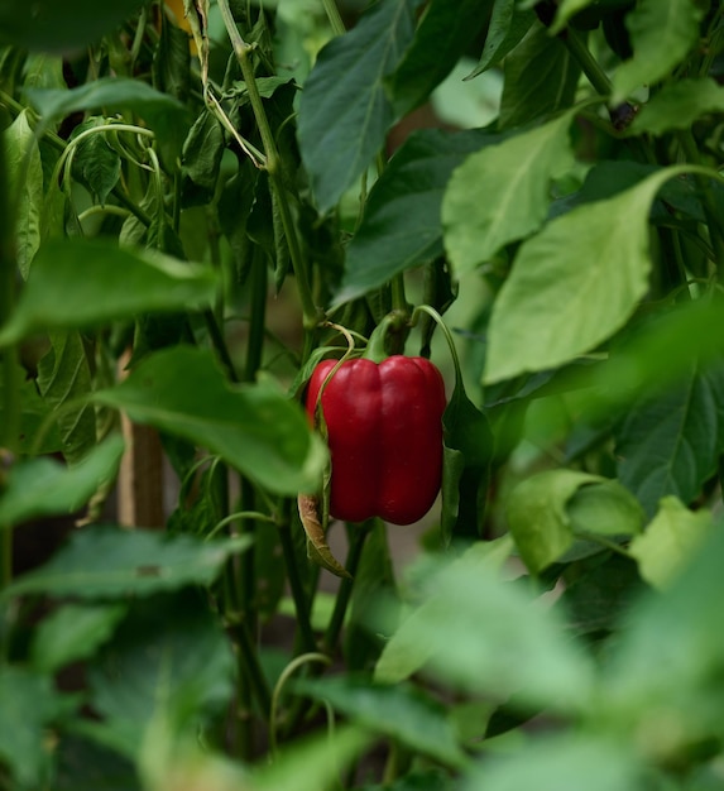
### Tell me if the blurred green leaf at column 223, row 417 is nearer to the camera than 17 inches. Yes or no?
No

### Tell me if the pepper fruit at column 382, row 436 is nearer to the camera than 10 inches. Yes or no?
No

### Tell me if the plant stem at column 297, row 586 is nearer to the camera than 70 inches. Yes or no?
Yes

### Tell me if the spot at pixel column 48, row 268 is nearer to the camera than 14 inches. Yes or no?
No

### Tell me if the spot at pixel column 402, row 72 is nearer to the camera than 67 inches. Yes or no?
Yes

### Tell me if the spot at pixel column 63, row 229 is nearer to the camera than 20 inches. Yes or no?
No

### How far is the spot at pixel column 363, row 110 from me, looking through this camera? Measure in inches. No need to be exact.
33 inches

